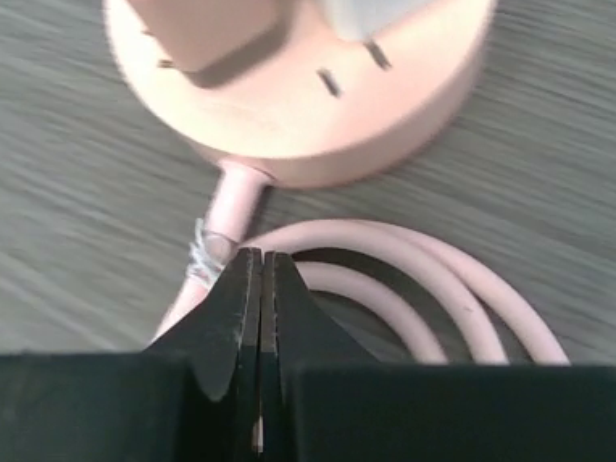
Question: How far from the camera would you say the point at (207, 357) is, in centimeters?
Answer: Around 8.4 centimeters.

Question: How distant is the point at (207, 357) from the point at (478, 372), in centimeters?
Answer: Around 5.5 centimeters.

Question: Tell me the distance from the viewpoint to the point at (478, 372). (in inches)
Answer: Around 1.4 inches.

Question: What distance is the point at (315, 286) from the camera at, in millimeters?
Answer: Around 157 millimeters.

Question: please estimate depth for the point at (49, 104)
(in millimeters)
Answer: Around 185 millimeters.

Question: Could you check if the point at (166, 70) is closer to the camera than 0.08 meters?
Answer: No.

